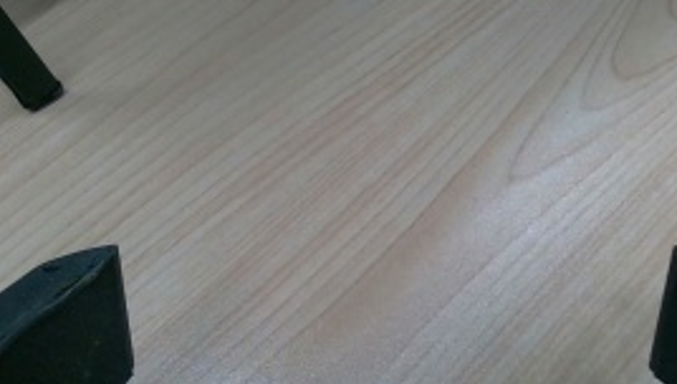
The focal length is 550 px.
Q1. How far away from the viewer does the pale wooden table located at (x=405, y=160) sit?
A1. I'd say 7.5 inches.

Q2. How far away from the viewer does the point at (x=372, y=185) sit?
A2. I'd say 7.3 inches.

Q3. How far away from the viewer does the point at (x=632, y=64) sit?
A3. I'd say 7.9 inches.

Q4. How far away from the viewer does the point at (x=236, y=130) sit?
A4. I'd say 8.6 inches.

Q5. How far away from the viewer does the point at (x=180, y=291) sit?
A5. I'd say 6.8 inches.

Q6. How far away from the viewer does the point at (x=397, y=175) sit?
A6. I'd say 7.3 inches.

